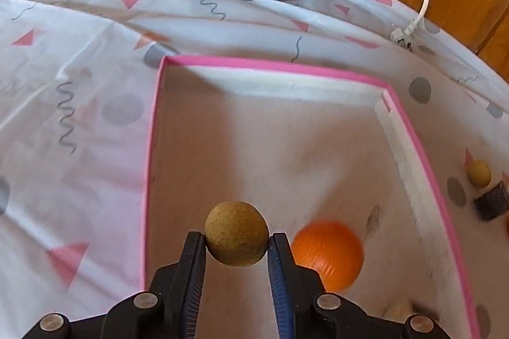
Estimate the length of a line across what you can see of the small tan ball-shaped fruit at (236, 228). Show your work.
Real size ≈ 2.6 cm
Endpoints: (236, 201), (236, 266)
Size in the image = 266 - 201 = 65 px
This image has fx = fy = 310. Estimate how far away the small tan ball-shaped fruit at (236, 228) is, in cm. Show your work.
Depth = focal length × real size / size in the image = 310 × 2.6 / 65 = 12.4 cm
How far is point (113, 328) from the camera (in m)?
0.060
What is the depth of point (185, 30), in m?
0.262
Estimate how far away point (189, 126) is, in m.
0.205
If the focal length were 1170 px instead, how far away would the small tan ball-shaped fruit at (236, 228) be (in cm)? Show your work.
Depth = focal length × real size / size in the image = 1170 × 2.6 / 65 = 46.8 cm
